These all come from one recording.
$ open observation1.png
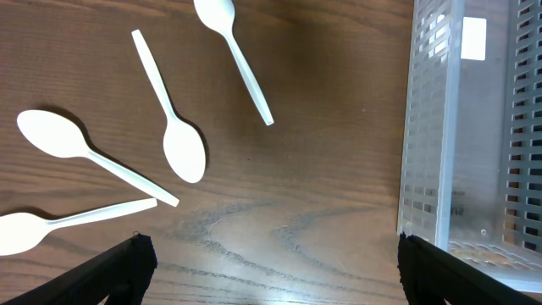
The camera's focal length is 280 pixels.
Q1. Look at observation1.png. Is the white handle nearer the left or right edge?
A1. left

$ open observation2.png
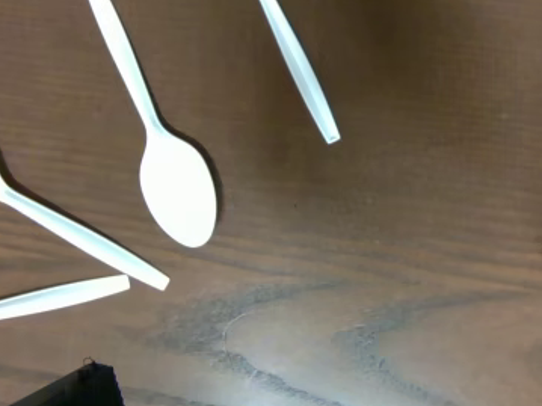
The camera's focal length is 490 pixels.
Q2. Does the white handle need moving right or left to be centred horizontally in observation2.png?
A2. right

